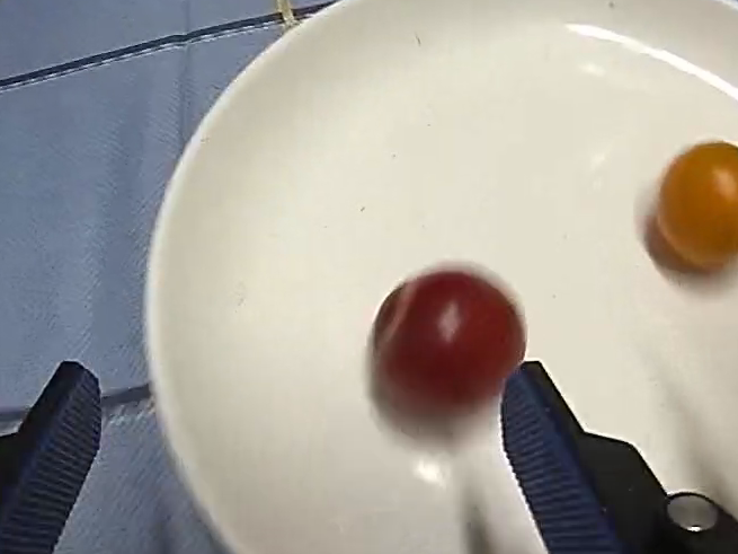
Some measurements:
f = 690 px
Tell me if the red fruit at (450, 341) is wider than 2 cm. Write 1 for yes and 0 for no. 1
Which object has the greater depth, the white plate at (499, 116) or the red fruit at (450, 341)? The white plate.
